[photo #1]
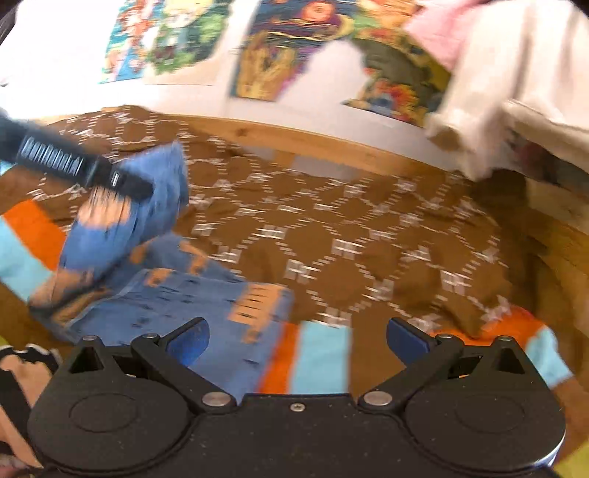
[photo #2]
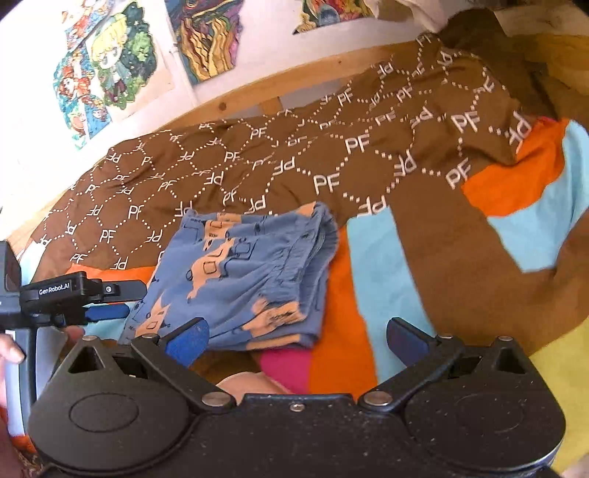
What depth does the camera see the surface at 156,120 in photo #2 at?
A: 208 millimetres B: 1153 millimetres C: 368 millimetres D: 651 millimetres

D

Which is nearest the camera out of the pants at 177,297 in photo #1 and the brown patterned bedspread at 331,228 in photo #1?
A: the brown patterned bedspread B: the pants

B

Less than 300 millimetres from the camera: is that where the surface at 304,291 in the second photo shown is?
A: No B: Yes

B

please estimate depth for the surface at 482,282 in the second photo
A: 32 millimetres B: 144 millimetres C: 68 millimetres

B

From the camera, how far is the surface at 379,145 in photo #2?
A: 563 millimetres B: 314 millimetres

B

